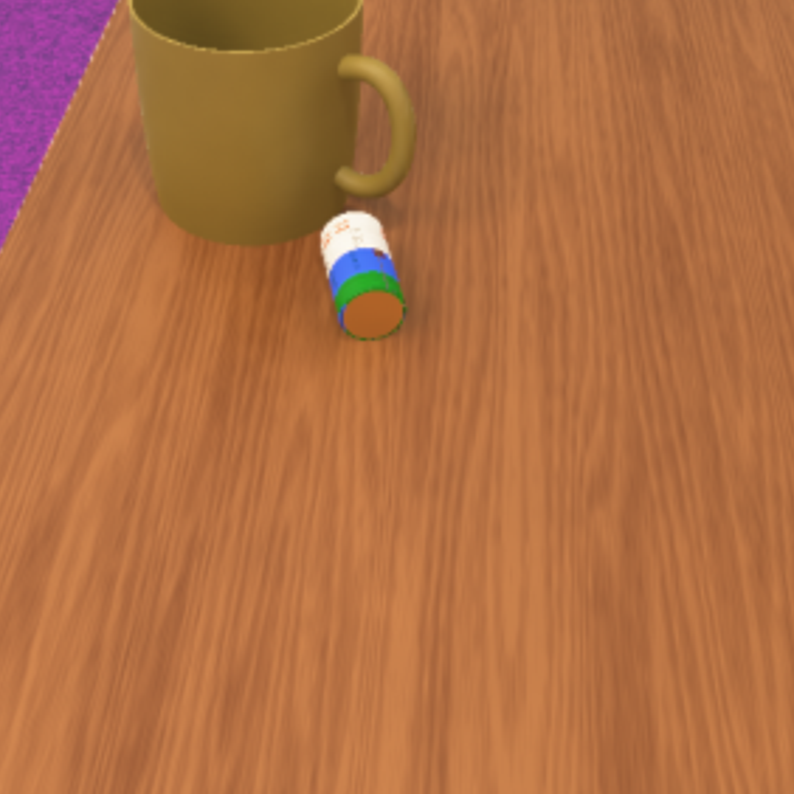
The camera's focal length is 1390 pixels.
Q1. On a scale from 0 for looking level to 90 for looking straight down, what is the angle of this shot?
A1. 43°

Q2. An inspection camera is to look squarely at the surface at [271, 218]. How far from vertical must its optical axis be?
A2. 84°

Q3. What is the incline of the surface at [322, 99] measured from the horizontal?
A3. 89°

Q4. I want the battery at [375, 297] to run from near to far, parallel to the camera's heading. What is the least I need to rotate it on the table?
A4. 13°

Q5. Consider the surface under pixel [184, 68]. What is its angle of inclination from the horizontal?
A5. 90°

